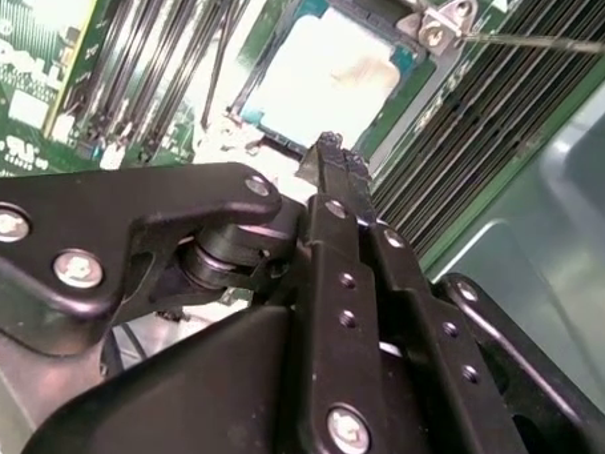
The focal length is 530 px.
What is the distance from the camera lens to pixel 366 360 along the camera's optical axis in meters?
0.076

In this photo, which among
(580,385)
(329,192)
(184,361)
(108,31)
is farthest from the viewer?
(108,31)

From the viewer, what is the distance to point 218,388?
68 millimetres

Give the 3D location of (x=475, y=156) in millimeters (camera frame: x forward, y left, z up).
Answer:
(215, -70, 29)

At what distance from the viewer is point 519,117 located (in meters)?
0.206

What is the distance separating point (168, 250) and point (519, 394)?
0.241 ft

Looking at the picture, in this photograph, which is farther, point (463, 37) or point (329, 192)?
point (463, 37)

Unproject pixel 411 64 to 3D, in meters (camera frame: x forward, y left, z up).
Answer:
(0.190, -0.039, 0.059)

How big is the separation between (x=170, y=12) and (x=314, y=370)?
0.152 m

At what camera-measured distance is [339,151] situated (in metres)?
0.159

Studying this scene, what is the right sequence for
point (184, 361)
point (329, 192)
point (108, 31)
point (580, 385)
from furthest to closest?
point (108, 31) > point (580, 385) > point (329, 192) > point (184, 361)

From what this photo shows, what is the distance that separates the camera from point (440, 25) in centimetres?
18.2

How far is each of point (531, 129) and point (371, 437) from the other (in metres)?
0.178

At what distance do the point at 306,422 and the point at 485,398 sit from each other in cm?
3.4

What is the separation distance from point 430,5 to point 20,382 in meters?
0.170

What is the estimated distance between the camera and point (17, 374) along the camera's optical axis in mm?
64

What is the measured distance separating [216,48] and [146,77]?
28 mm

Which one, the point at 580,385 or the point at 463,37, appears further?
the point at 463,37

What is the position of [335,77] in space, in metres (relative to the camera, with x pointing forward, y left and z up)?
(0.189, -0.012, 0.054)

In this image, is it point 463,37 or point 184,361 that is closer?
point 184,361

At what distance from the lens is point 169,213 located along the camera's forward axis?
0.091 meters

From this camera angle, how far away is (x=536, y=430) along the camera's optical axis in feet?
0.329

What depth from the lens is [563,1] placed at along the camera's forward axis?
180 mm
